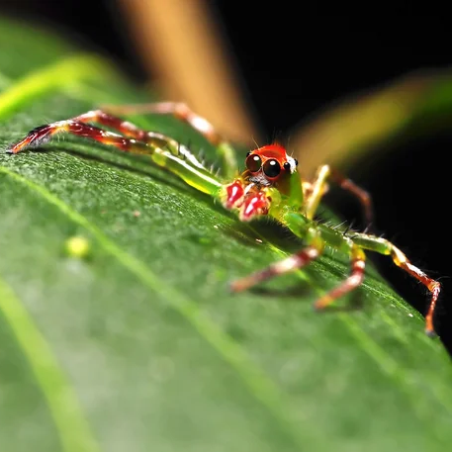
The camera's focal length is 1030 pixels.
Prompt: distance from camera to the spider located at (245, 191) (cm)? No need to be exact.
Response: 4 cm, roughly.

